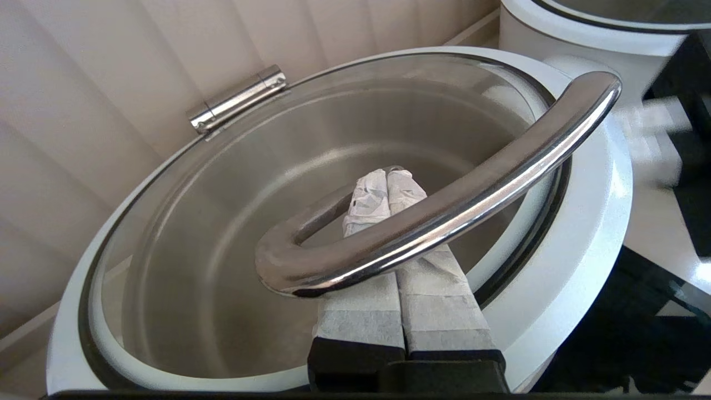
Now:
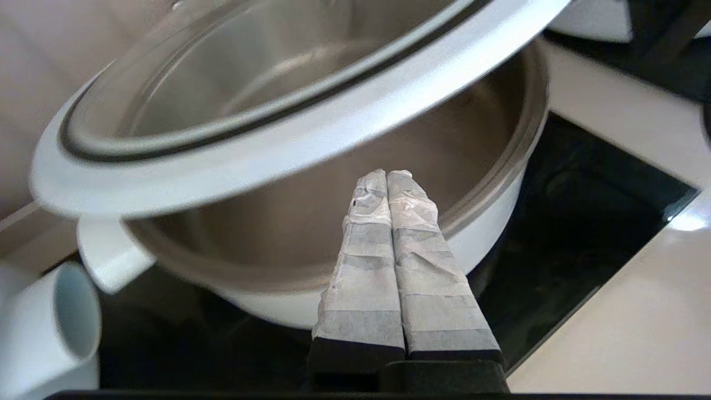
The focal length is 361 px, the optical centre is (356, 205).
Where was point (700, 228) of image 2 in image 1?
out of view
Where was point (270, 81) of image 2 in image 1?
[282, 187]
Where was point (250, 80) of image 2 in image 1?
[262, 188]
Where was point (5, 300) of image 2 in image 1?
out of view
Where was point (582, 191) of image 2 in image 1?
[615, 311]
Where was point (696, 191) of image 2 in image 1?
out of view
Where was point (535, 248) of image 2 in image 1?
[572, 381]
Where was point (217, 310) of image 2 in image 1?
out of view
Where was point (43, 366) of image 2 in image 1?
out of view
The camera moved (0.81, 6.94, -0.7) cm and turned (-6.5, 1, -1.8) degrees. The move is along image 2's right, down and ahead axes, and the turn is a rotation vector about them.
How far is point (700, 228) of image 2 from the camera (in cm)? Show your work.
Same point in image 1: out of view, so can't triangulate
Depth ≈ 26.7 cm
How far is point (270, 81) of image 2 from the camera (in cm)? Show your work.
Same point in image 1: (282, 187)
Lens distortion: small
Without the rotation = (282, 187) rotated by (6.5, -1, 1.8) degrees = (276, 143)
Disparity in y = 143 - 81 = 62 px
Pixels from centre = 143 - 205 = -62 px
Depth = (focal length × move down - pixels from centre × move ahead) / disparity = (361 × 6.94 - (-62) × (-0.7)) / 62 = (2505.34 - 43.4) / 62 = 2461.94 / 62 = 39.7 cm
